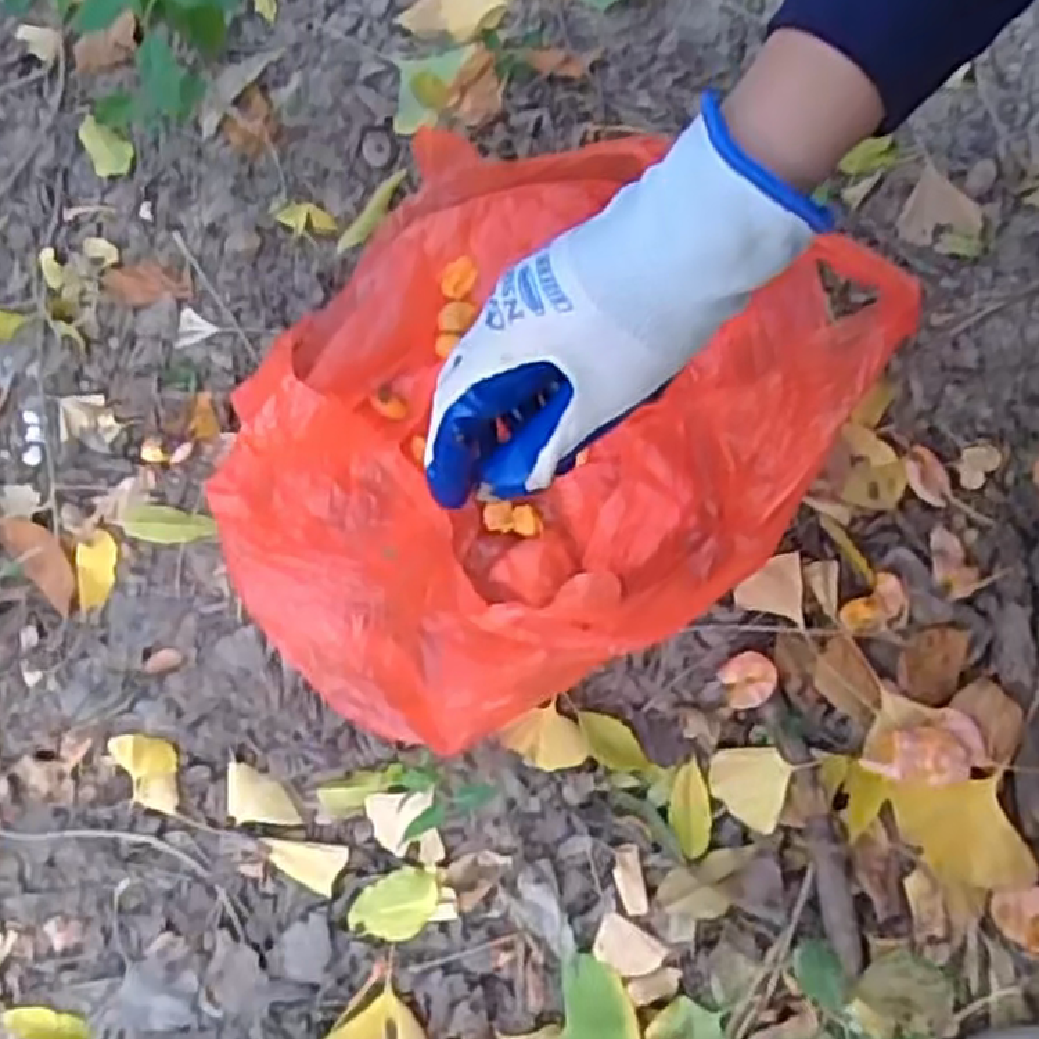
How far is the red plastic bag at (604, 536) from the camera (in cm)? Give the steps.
Edges: (667, 140), (306, 680)
Actual span ≈ 30.6 cm
Apparent span = √((667 - 306)² + (680 - 140)²) = 650 px
Focal length ≈ 1100 px
Distance from the camera = focal length · actual span / apparent span = 1100 · 30.6 / 650 = 51.8 cm
